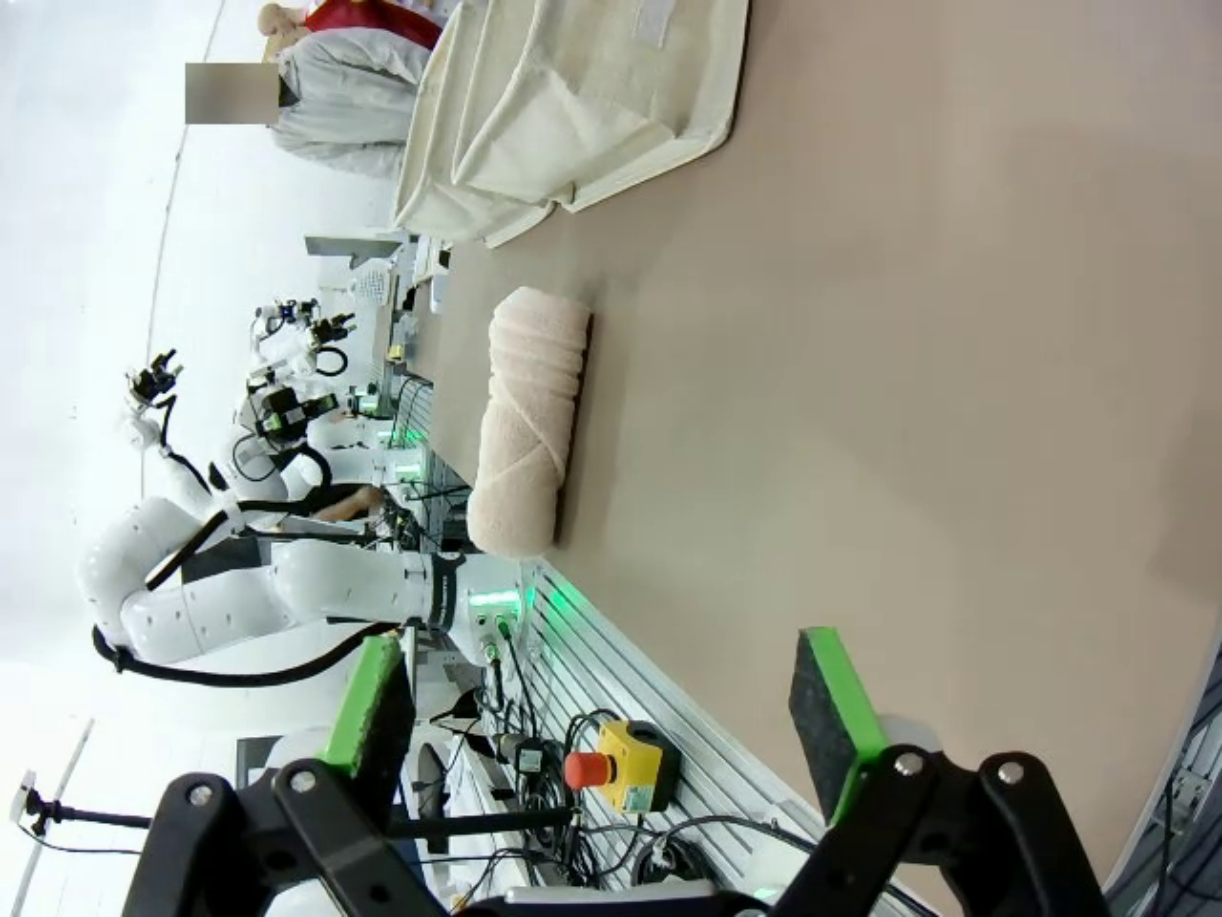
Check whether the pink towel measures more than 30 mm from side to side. yep
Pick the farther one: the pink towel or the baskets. the pink towel
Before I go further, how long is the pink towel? 211 mm
